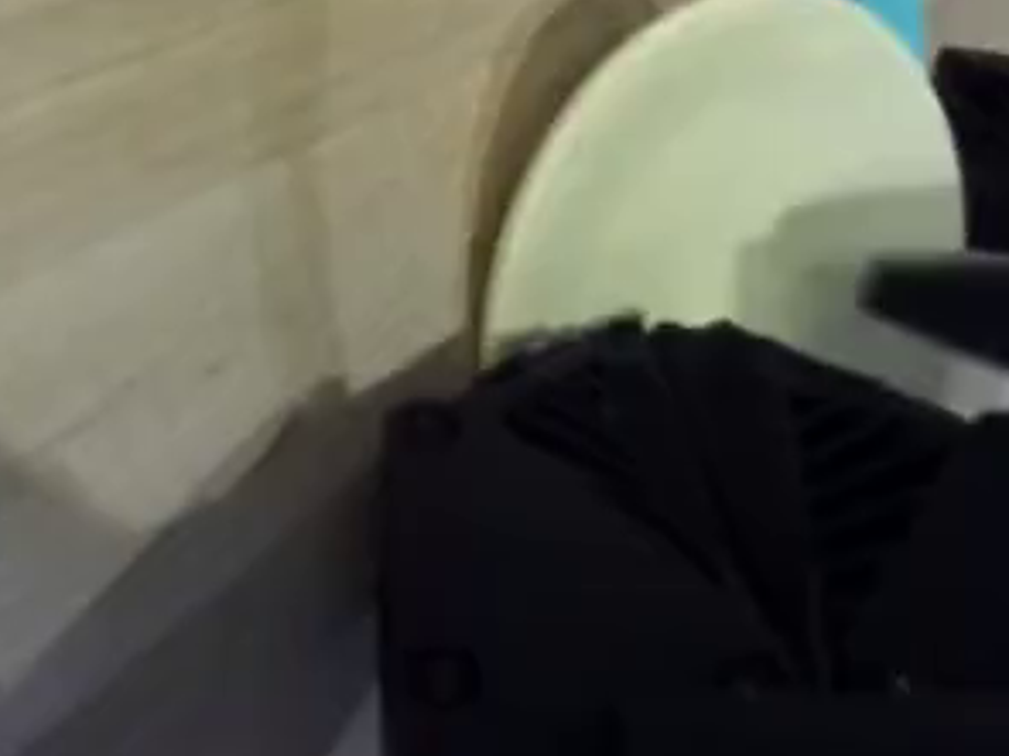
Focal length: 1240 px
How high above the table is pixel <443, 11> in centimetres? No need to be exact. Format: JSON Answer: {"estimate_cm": 0}
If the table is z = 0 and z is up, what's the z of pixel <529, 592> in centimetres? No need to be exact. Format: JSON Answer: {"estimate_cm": 5}
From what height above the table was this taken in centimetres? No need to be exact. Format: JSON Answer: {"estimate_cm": 10}
